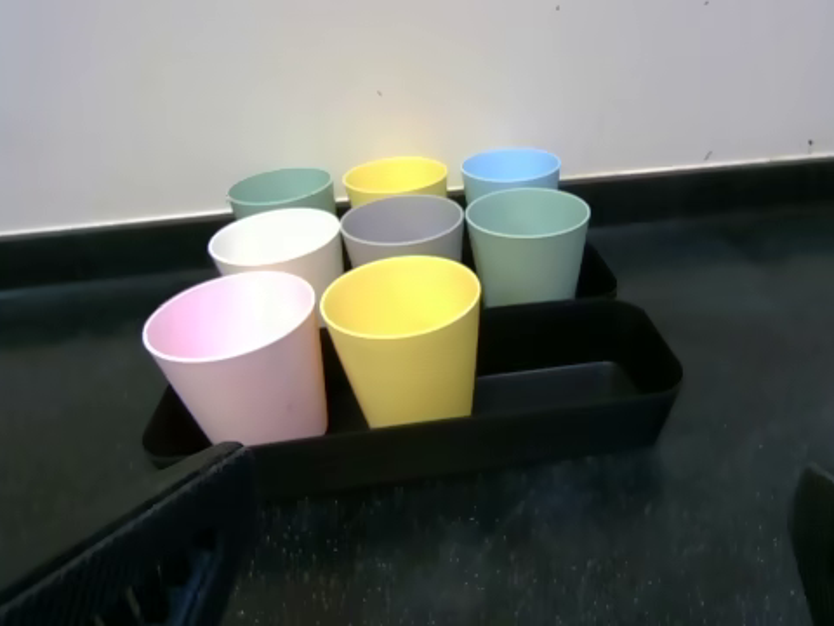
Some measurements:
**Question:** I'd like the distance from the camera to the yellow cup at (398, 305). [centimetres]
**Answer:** I'd estimate 29.6 cm.

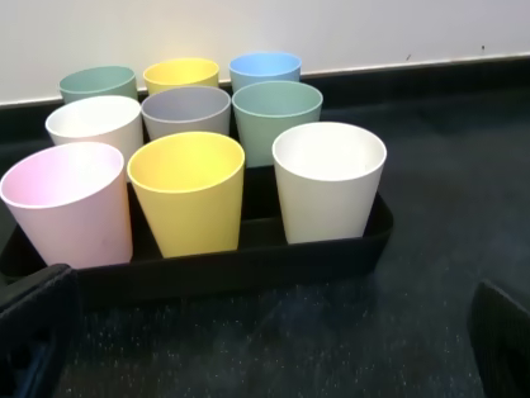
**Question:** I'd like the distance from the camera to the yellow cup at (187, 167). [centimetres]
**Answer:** I'd estimate 29.7 cm.

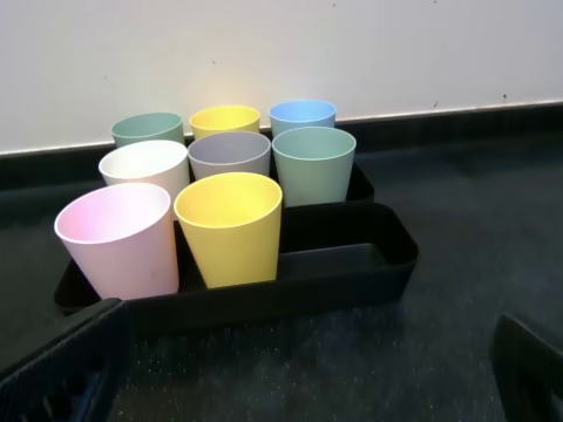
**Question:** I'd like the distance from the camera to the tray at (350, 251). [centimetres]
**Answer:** I'd estimate 33.8 cm.

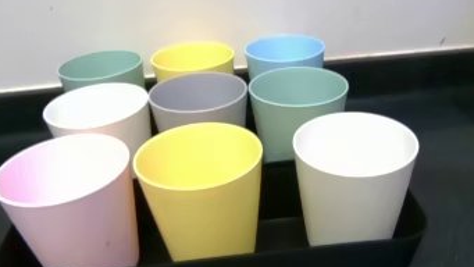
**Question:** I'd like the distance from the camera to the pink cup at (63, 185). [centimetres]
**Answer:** I'd estimate 28.0 cm.

